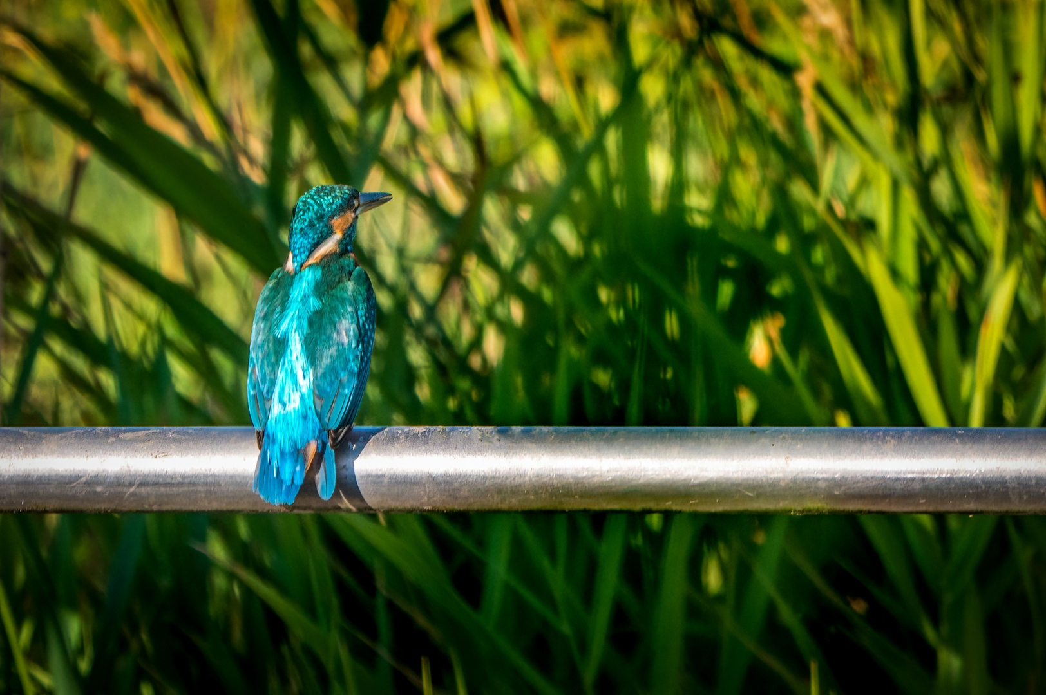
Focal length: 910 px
So how far is the kingfisher at pixel (310, 345) from the sunlit grass blade at pixel (906, 341) (mm)? Just the number.
317
Hey, which is nearer the camera, the green grass blade at pixel (139, 274) or the kingfisher at pixel (310, 345)?
kingfisher
How wide does the kingfisher at pixel (310, 345) measure (mm)? Just the number.
57
How wide must the gripper open to fit around the sunlit grass blade at pixel (906, 341) (mm)? Just the number.
16
